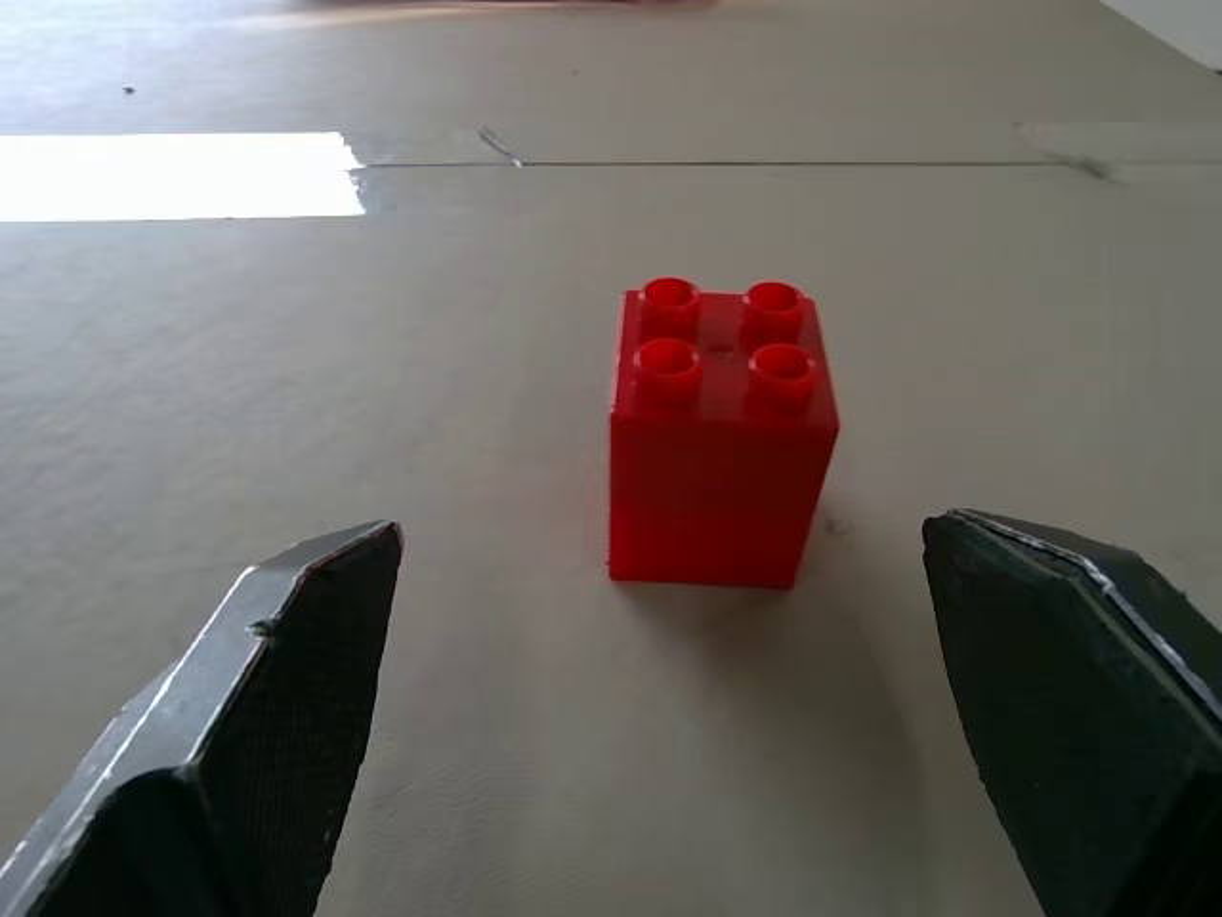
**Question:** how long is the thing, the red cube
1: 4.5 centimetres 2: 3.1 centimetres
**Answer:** 1

